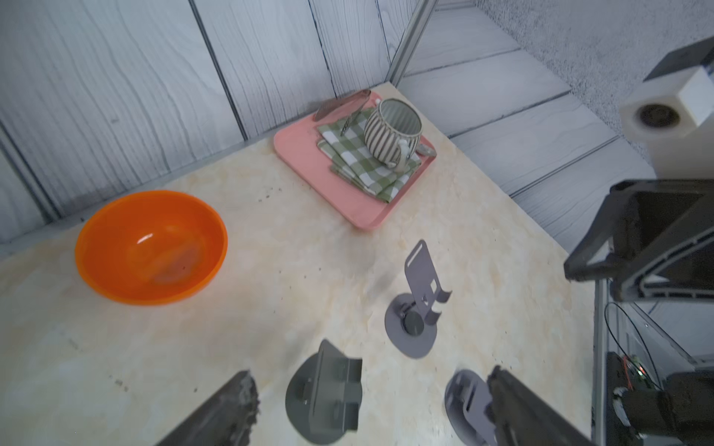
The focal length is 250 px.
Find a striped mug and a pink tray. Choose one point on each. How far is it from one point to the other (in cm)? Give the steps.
Striped mug: at (383, 131), depth ≈ 40.5 cm
Pink tray: at (363, 209), depth ≈ 40.6 cm
Gap in the image plane ≈ 12.4 cm
Depth gap = 40.6 - 40.5 = 0.1 cm
Straight-line distance = sqrt(gap in the image plane^2 + depth gap^2) = sqrt(12.4^2 + 0.1^2) = 12.4 cm
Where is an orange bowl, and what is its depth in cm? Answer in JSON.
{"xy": [152, 243], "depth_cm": 25.7}
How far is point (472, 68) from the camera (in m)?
0.56
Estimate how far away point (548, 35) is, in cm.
47.3
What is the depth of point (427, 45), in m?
0.58
